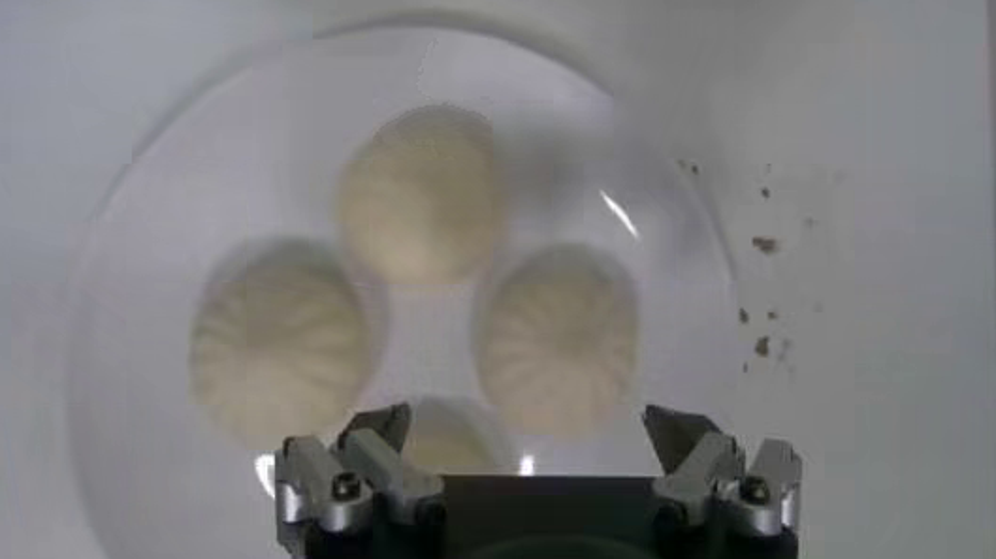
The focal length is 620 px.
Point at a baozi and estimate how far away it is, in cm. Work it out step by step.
Location: (420, 196)
Edge pixels: (420, 108), (420, 283)
Apparent size = 283 - 108 = 175 px
Actual size ≈ 8.5 cm
Depth = focal length * actual size / apparent size = 620 * 8.5 / 175 = 30.1 cm
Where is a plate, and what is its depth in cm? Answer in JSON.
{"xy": [176, 189], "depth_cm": 27.6}
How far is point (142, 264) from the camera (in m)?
0.275
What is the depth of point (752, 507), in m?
0.143
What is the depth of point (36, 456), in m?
0.278
